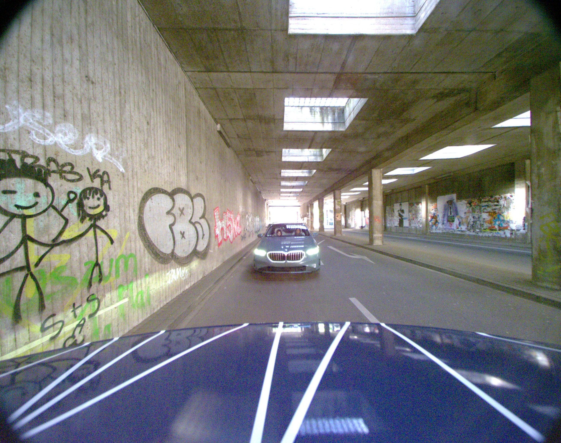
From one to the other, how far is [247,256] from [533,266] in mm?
8927

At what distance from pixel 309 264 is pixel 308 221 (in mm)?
30631

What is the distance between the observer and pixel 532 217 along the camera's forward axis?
3.89 meters

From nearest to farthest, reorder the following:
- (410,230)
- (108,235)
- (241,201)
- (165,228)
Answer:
(108,235)
(165,228)
(241,201)
(410,230)

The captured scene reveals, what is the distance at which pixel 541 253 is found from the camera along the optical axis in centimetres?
374

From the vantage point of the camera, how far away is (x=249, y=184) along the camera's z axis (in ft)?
47.6

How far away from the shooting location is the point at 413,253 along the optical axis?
8470mm

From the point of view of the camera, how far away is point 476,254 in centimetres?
873

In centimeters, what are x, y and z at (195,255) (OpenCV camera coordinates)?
(-215, 80, 492)

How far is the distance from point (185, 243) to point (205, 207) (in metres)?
1.57

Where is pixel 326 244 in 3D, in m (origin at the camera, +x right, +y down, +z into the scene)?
(3.00, 1.42, 13.13)

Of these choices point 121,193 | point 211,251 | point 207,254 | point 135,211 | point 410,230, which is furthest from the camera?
point 410,230

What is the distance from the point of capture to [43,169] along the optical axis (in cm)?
179

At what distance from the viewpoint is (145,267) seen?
10.1 ft

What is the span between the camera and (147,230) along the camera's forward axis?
319cm

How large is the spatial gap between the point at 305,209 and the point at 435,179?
22.9m

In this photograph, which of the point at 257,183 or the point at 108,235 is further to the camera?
the point at 257,183

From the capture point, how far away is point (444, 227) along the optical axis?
16.0m

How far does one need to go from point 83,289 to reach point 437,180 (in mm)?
21125

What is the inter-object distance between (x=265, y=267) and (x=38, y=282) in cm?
375

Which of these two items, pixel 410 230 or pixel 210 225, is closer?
pixel 210 225

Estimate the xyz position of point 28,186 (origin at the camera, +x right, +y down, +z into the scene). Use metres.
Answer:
(-2.16, -0.31, 1.68)

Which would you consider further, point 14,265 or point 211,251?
point 211,251
